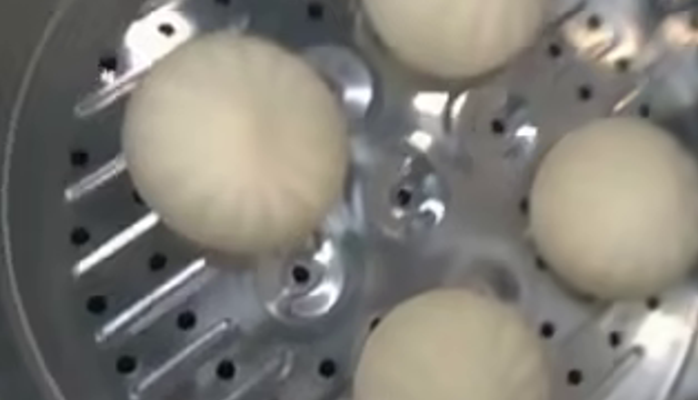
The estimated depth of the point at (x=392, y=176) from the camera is 299 mm.
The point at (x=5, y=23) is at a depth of 265 mm.
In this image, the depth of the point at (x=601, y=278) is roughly 260 mm.
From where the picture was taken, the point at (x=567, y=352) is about 284 mm away.
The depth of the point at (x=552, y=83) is 304 mm.
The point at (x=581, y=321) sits 286 mm from the camera.
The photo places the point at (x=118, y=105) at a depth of 290 mm.
